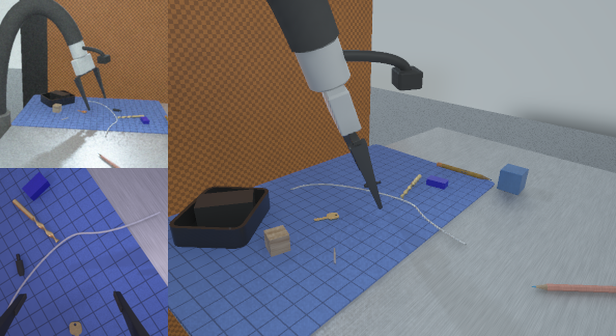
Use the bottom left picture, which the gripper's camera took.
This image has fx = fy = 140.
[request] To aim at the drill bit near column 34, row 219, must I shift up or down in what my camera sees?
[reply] up
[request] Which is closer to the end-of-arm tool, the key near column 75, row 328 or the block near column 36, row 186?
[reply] key
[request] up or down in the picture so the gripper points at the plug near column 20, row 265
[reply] up
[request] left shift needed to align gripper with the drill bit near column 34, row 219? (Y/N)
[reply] Y
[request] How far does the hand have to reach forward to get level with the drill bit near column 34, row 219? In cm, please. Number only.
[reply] 8.6
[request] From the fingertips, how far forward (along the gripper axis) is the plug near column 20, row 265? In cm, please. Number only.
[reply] 6.0
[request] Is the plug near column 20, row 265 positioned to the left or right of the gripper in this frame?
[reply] left
